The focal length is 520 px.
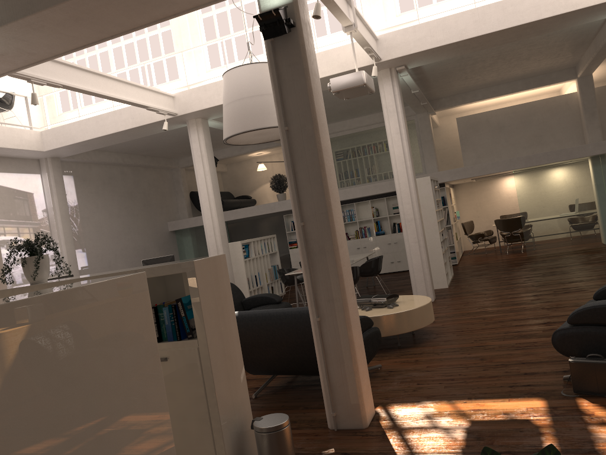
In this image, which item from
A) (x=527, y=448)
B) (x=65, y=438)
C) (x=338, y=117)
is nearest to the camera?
(x=65, y=438)

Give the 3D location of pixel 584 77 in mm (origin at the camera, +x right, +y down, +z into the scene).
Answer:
(8291, -4420, 15463)

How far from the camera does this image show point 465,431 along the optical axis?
15.4 feet

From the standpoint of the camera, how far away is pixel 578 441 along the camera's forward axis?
4.17 metres

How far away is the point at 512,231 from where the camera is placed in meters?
16.9

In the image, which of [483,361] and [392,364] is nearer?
[483,361]

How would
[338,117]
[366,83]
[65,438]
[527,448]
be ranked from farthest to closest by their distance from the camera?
[338,117] > [366,83] > [527,448] > [65,438]

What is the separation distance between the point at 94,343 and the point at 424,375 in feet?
14.4

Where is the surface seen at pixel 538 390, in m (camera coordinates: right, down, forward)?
(2.40, 1.65, 5.35)

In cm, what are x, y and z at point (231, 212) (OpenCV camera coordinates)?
(-253, -51, 1862)

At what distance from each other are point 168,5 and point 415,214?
658 centimetres

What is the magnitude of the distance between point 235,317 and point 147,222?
14.6m

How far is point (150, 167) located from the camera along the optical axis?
18928mm

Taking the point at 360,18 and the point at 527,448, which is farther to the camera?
the point at 360,18

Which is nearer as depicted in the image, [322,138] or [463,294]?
[322,138]

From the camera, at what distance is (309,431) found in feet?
17.3

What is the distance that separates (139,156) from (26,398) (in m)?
16.3

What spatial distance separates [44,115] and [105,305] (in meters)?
13.4

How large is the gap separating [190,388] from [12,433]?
1.89 metres

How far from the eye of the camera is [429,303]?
8.03m

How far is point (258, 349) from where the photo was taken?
6305mm

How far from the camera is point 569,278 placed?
11.2 metres

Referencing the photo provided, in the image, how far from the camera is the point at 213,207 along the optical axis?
1268 centimetres
